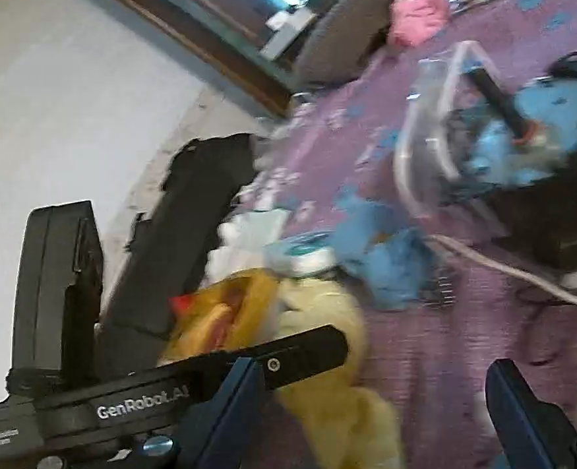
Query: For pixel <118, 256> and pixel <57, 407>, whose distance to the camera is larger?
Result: pixel <118, 256>
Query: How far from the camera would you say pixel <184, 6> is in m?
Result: 1.50 m
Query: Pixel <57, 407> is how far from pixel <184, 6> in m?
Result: 1.76 m
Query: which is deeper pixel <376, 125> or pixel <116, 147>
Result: pixel <116, 147>
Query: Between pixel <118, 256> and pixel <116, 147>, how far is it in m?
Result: 0.45 m
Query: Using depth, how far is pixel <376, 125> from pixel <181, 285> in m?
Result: 1.08 m
